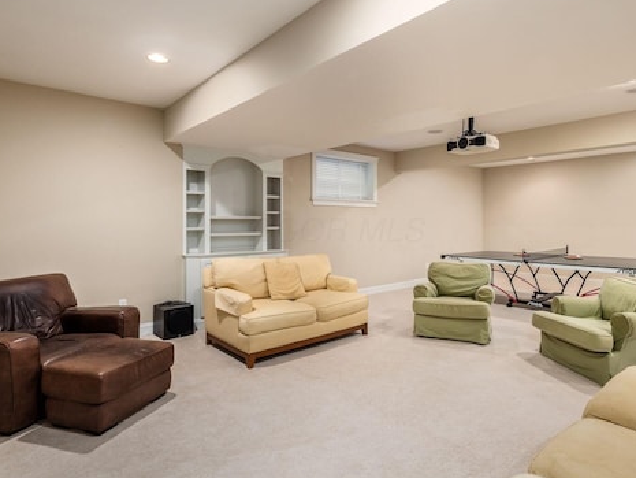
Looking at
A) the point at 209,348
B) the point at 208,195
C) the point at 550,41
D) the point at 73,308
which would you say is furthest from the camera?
the point at 208,195

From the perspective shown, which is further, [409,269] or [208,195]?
[409,269]

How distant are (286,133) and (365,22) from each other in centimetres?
223

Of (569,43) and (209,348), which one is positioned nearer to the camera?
(569,43)

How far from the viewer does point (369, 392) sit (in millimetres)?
2878

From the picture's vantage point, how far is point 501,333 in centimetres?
424

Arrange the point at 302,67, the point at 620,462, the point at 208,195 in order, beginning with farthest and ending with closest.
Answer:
the point at 208,195 > the point at 302,67 > the point at 620,462

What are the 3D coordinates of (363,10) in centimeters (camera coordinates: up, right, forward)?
(121, 24, 193)

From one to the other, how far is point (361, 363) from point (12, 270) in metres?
3.43

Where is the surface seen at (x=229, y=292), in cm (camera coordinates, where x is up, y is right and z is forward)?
(-52, -86, 373)

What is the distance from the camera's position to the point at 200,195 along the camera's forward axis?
15.9ft

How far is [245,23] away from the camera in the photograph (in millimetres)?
2470

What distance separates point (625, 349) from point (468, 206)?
228 inches

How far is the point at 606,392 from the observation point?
1810mm

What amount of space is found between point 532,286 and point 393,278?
269cm

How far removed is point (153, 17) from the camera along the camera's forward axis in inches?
95.2

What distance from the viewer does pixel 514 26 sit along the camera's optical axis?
1745mm

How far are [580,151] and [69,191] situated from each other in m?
6.10

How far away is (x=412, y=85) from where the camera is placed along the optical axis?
2603 millimetres

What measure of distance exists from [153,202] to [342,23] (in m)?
3.30

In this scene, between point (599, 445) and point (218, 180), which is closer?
point (599, 445)

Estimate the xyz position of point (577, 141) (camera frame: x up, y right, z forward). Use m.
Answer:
(1.25, 3.33, 4.57)

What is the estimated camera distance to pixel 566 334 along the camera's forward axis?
10.1 feet
